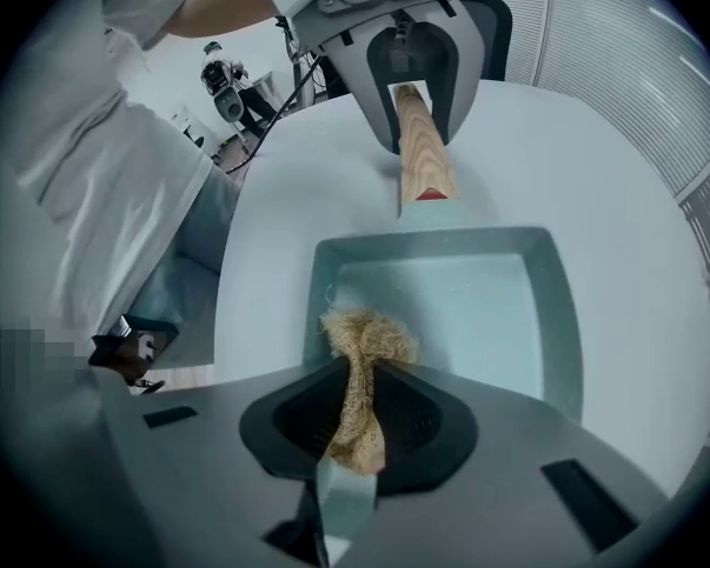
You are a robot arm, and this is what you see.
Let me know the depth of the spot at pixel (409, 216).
About 104 millimeters from the camera.

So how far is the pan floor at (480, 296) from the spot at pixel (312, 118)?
Roughly 367 millimeters in a straight line.

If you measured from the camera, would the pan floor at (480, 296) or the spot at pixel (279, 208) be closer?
The pan floor at (480, 296) is closer.

